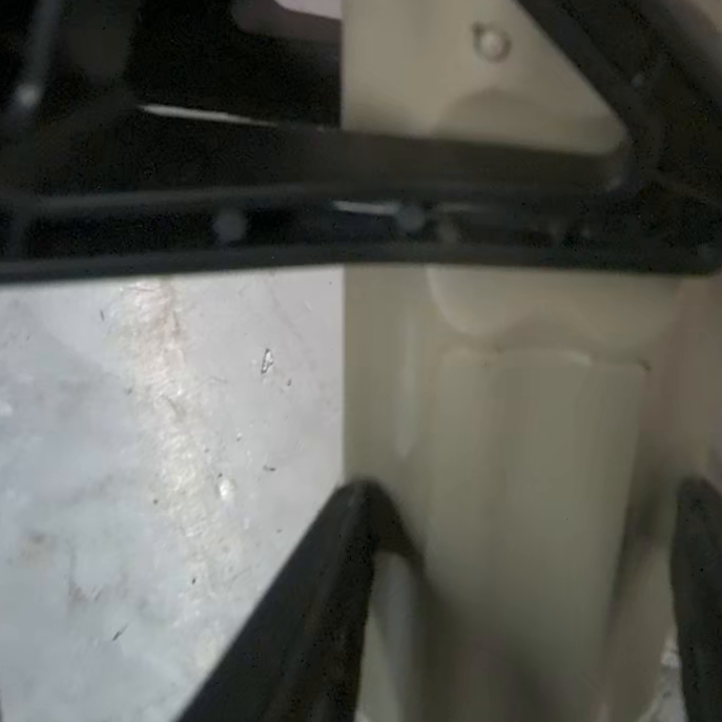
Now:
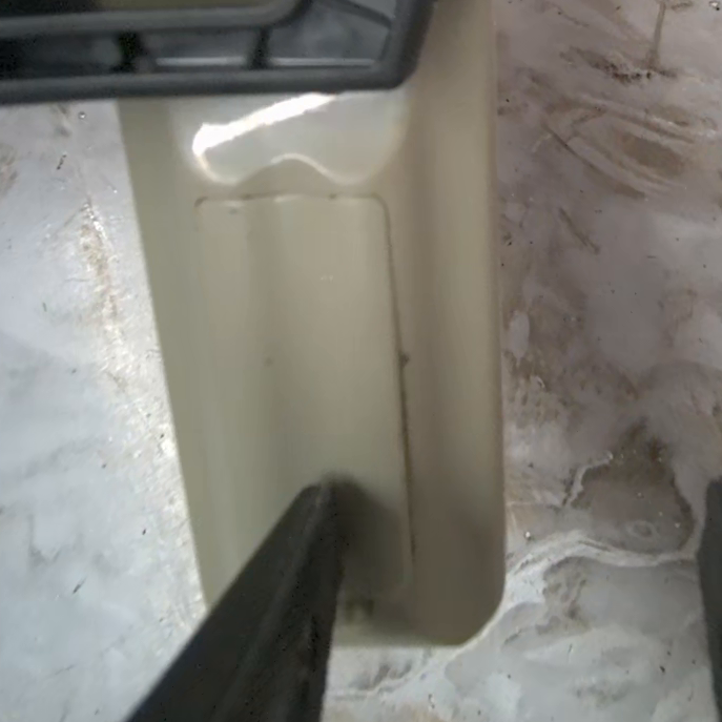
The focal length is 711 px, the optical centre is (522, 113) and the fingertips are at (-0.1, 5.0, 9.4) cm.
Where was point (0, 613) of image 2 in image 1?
[34, 652]
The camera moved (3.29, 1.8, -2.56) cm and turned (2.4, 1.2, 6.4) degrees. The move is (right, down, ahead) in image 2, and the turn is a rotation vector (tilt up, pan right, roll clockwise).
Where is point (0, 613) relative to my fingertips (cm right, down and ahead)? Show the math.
Same point in image 1: (34, 652)
Lens distortion: small
Without the rotation = (34, 652) rotated by (-2.4, -1.2, -6.4) degrees = (62, 764)
Parallax in y = 764 - 613 = 151 px
Pixels from centre = 764 - 113 = 651 px
Depth = (focal length * move down - pixels from centre * move ahead) / parallax = (711 * 1.8 - 651 * (-2.56)) / 151 = (1279.8 - (-1666.56)) / 151 = 2946.36 / 151 = 19.5 cm
Right of the camera ≈ -14.4 cm
Down from the camera ≈ 12.9 cm
Offset = (right, down, depth) - fingertips = (-14.4, 12.9, 19.5) - (-0.1, 5.0, 9.4) = (-14.3, 7.9, 10.1) cm
Between the fingers? no
